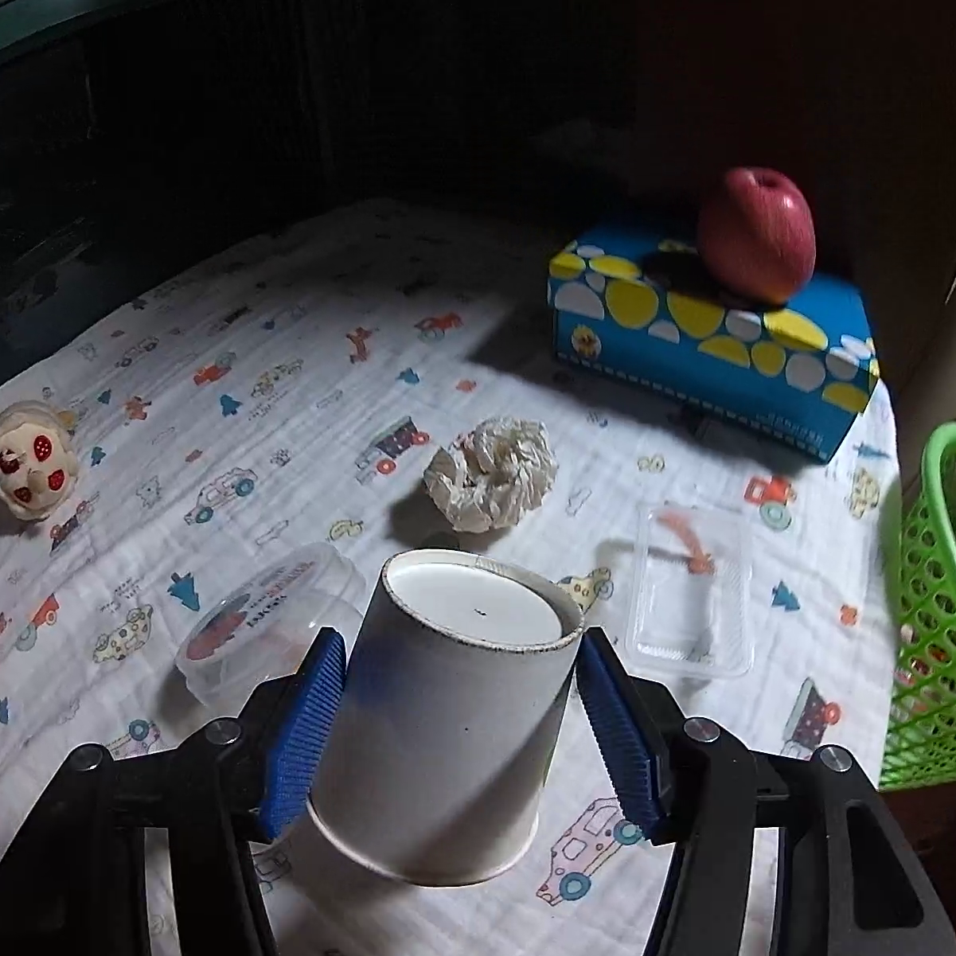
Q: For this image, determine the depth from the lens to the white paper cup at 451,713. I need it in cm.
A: I'd say 9.9 centimeters.
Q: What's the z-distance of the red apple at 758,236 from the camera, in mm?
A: I'd estimate 203 millimeters.
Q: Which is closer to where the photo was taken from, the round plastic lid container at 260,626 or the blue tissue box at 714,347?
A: The nearer one is the round plastic lid container.
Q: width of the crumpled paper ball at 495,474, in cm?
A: It measures about 6.2 centimeters.
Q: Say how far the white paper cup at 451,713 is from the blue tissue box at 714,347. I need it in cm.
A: My estimate is 26.6 centimeters.
